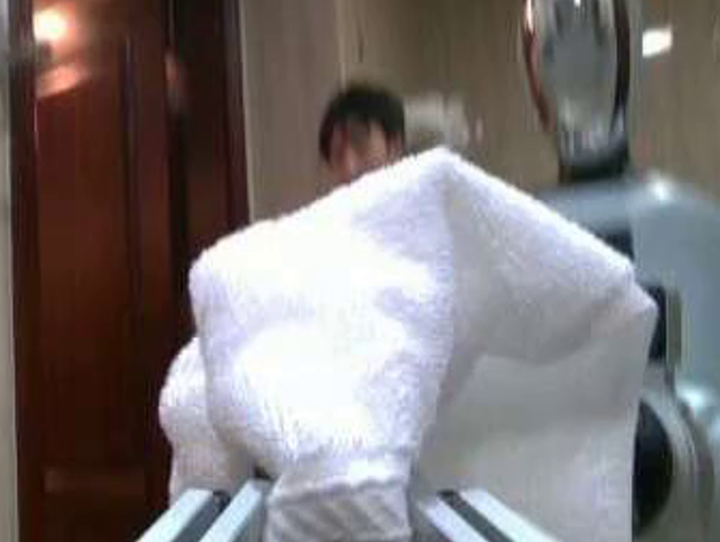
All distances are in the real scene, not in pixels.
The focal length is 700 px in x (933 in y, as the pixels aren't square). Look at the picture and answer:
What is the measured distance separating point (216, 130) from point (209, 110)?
4.4 centimetres

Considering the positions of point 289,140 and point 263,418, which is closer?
point 263,418

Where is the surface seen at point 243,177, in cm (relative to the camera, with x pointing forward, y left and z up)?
(179.5, 30.3, 18.7)

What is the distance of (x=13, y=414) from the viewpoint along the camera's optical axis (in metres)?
1.064

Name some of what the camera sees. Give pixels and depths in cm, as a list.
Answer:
- towel (409,343): 17.0 cm

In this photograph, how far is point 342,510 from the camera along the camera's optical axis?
0.484ft

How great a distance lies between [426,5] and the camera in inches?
107.79

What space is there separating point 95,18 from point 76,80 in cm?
14.5

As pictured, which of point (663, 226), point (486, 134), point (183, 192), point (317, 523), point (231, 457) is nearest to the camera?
point (317, 523)

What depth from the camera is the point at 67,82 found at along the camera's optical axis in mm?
1910

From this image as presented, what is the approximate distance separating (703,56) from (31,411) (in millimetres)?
2314

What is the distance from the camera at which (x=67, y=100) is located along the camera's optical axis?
6.267ft

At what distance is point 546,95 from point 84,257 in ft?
4.702

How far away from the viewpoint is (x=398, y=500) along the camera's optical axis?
0.491ft

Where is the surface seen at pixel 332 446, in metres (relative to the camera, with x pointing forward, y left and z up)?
(0.153, 0.006, -0.029)

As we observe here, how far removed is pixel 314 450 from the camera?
0.153 metres

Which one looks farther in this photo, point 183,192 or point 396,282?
point 183,192

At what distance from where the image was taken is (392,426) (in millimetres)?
157
